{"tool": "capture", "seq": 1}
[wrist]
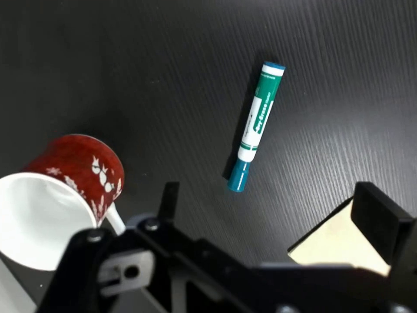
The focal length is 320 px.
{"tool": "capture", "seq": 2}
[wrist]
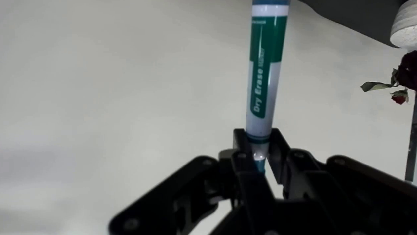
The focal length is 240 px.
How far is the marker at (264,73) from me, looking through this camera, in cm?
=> 13.1
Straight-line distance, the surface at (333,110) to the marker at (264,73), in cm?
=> 50.9
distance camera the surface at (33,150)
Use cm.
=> 40.8
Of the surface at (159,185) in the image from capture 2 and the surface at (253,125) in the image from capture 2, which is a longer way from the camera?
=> surface at (253,125) in the image from capture 2
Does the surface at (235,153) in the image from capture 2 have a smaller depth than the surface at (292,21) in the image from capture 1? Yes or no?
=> Yes.
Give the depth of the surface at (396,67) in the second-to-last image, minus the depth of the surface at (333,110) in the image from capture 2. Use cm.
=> -27.7
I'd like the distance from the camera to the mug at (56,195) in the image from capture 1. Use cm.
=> 32.5
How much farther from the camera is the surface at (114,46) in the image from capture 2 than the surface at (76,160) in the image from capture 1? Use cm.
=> 16.3
